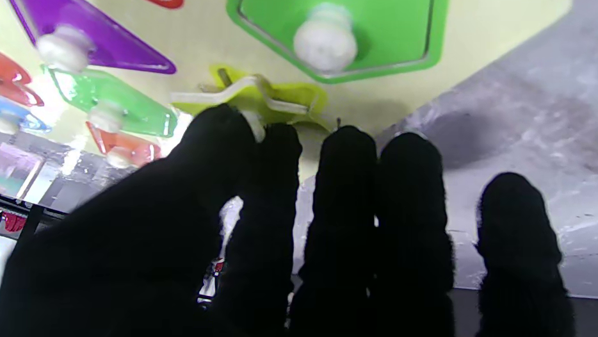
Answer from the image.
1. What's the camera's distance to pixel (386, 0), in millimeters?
72 millimeters.
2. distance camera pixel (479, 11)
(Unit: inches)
The camera is 3 inches from pixel (479, 11).
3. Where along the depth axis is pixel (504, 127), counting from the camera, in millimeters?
Estimated at 117 millimeters.
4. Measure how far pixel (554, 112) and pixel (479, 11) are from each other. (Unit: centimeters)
approx 5 centimeters
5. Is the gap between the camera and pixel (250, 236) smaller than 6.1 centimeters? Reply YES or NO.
NO
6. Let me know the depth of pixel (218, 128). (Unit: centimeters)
I'd say 9 centimeters.
